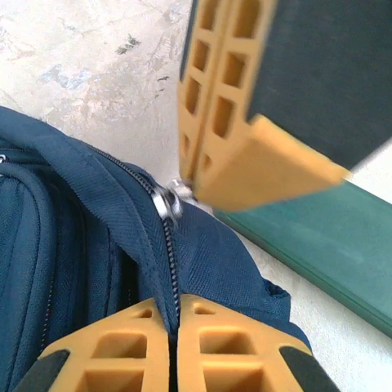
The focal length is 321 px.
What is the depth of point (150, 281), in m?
0.081
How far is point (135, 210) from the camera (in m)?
0.087
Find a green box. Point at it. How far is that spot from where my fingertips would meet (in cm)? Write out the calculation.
Where the fingertips would meet: pixel (176, 314), depth ≈ 9.3 cm
Green box: pixel (336, 253), depth ≈ 20.2 cm
Ahead = object depth − fingertip depth = 20.2 − 9.3 = 10.9 cm
Right of the fingertips ≈ 10.4 cm
Down from the fingertips ≈ 0.2 cm
Straight-line distance = √(ahead² + right² + down²) = √(10.9² + 10.4² + 0.2²) = 15.1 cm
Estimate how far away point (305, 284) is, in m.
0.214
